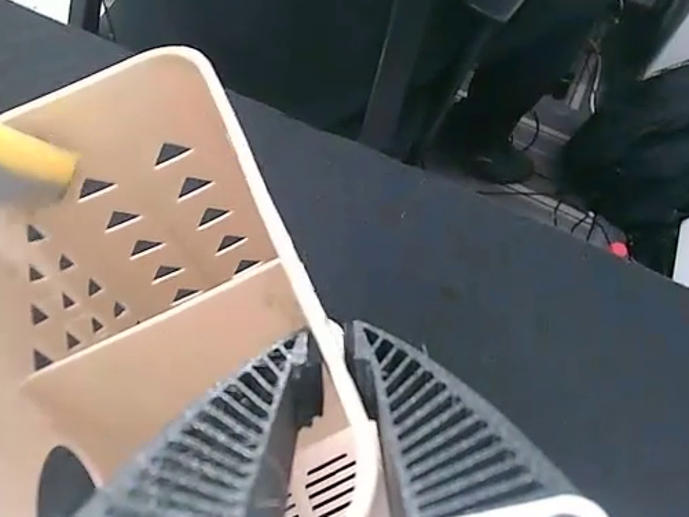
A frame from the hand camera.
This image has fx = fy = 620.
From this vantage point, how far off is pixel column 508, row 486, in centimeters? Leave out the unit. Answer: 8.7
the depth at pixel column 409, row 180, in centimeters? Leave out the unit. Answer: 37.4
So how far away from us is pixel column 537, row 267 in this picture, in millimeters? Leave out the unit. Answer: 354
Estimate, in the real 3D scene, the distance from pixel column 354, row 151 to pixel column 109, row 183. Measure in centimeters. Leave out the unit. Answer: 18.5
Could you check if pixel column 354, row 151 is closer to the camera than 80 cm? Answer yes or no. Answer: Yes.
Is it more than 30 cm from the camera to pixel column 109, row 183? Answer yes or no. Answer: No.
